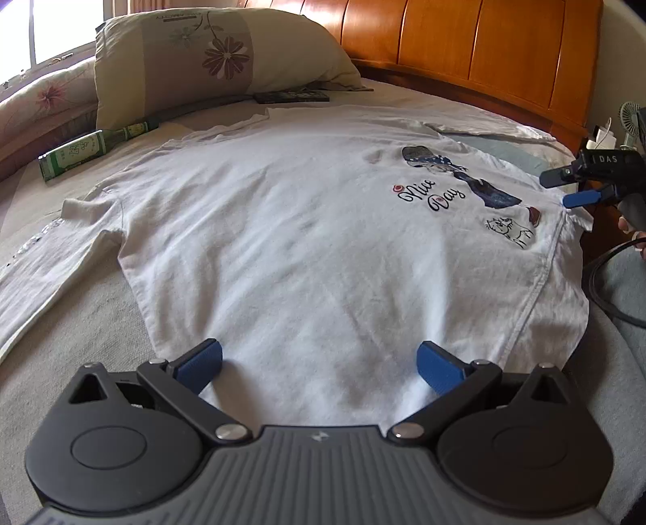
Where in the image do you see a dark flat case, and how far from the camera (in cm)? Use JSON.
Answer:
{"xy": [290, 96], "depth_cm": 57.2}

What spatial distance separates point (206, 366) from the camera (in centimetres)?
12.3

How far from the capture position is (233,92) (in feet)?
1.799

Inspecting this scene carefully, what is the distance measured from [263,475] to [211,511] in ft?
0.043

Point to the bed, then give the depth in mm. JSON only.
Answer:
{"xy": [80, 323], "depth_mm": 150}

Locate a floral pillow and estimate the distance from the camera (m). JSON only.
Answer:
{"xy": [210, 53], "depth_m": 0.469}

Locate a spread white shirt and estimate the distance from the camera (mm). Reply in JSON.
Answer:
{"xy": [303, 242], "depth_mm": 210}

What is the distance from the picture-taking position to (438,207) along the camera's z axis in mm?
251

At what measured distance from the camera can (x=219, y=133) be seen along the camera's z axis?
1.303 ft

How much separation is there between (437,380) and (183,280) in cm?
15.9

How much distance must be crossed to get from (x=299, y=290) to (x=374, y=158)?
217 mm

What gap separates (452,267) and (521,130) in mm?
599

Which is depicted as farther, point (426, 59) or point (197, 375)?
point (426, 59)

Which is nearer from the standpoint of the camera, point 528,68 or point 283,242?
point 283,242

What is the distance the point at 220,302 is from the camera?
0.171m

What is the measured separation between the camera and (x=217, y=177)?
0.942ft

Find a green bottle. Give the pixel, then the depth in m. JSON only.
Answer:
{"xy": [89, 150], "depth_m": 0.368}

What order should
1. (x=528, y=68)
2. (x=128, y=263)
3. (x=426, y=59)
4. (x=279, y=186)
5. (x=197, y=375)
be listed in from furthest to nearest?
1. (x=426, y=59)
2. (x=528, y=68)
3. (x=279, y=186)
4. (x=128, y=263)
5. (x=197, y=375)

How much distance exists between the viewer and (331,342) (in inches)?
6.04

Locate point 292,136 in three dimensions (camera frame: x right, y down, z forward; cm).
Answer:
(-3.7, -18.1, 37.1)

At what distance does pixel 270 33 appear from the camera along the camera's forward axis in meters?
0.533

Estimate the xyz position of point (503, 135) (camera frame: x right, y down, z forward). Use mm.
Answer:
(354, -264, 460)
